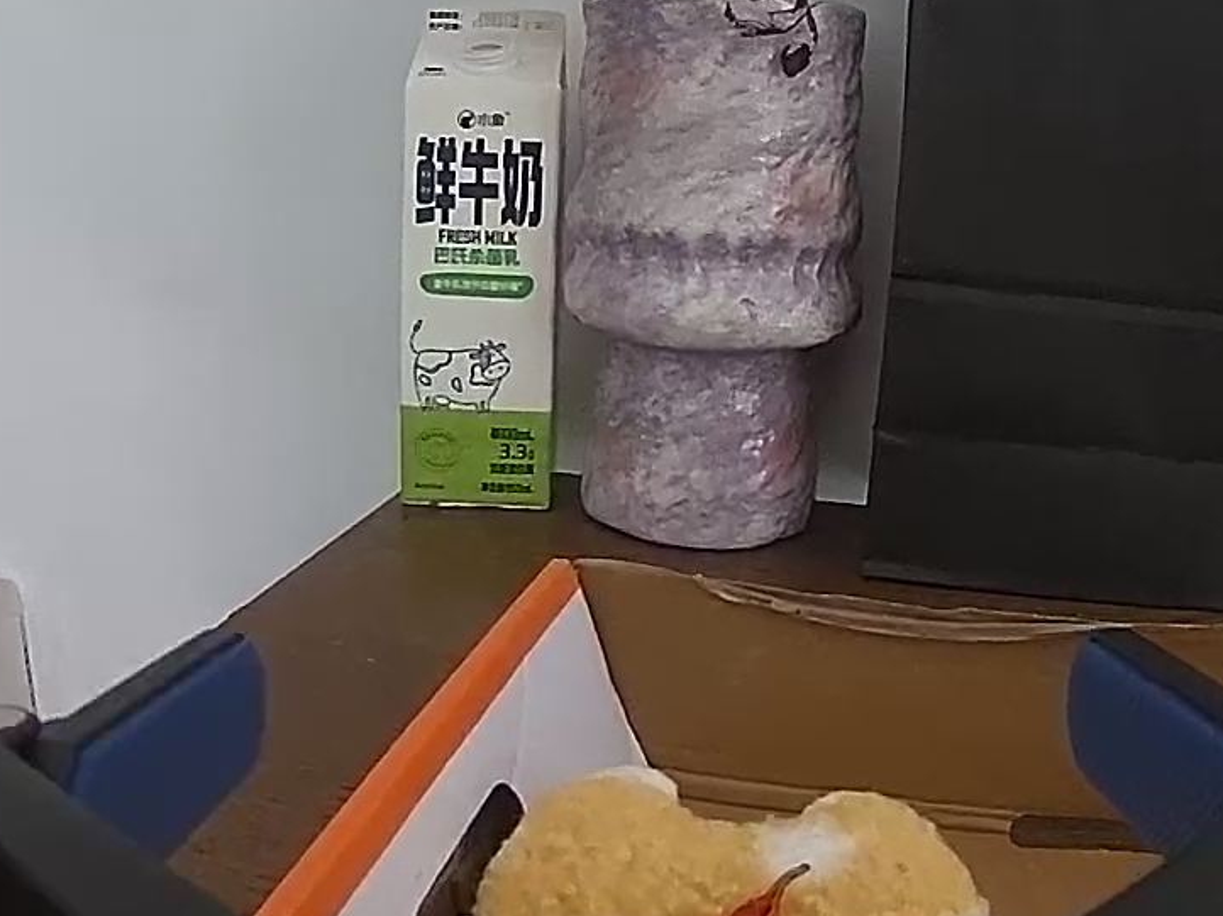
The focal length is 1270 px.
1. Would the milk carton at [486, 85] be too wide to fit between fingers spread 200 millimeters apart?
nope
2. The milk carton at [486, 85] is the goal; which way does the yellow plush toy move relative to the camera: farther or closer?
farther
3. The yellow plush toy stays where it is. Does the milk carton at [486, 85] need to move up or down in the image to get there?
down
